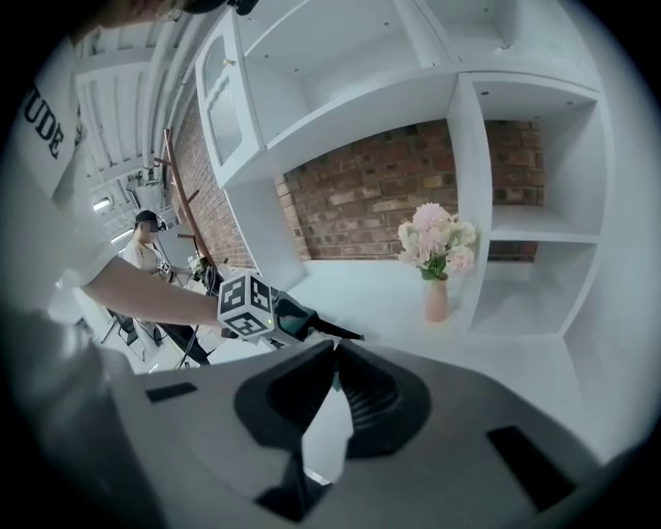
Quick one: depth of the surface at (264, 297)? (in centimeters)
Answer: About 24.1 cm from the camera.
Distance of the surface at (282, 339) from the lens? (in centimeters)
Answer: Roughly 27.9 cm from the viewpoint.
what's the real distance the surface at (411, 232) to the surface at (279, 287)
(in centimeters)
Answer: It's about 61.3 cm.
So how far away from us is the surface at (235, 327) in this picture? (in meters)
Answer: Somewhere near 0.209 m.
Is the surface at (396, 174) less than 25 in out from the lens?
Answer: yes
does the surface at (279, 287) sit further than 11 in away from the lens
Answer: yes
